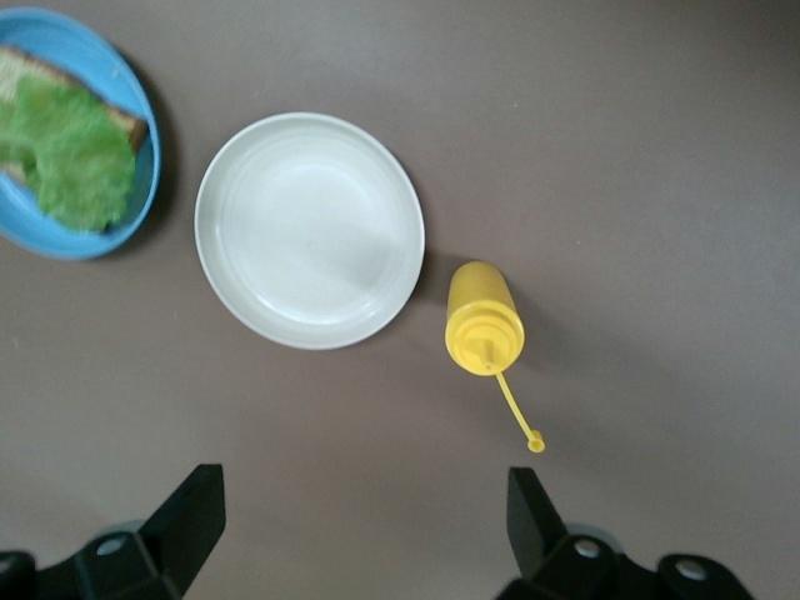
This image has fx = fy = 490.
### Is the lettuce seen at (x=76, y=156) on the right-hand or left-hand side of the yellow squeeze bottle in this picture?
left

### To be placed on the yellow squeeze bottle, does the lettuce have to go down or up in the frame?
down

